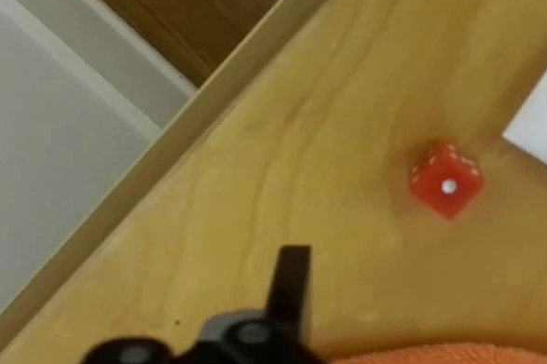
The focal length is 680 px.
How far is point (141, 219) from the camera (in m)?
0.21
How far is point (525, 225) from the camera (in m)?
0.20
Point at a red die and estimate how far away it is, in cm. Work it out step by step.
Location: (444, 178)
Edges: (422, 160), (470, 200)
Size in pixels = √((470 - 422)² + (200 - 160)²) = 62 px
True size ≈ 1.7 cm
Depth = focal length × true size / size in pixels = 680 × 1.7 / 62 = 18.6 cm
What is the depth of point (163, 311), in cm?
22.0
